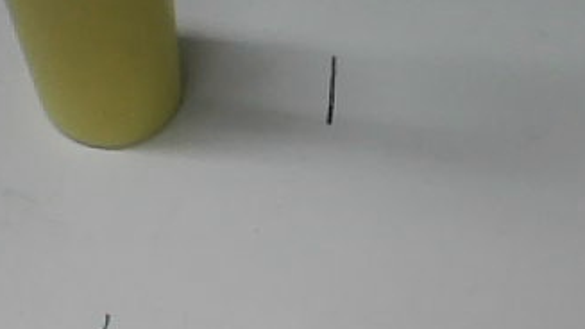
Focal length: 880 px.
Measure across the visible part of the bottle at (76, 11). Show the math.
Real span: about 5.9 cm
Edges: (12, 17), (173, 3)
Span in pixels = sqrt((173 - 12)^2 + (17 - 3)^2) = 162 px
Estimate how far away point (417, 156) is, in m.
0.40
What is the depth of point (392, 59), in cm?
42.2
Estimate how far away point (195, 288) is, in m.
0.36
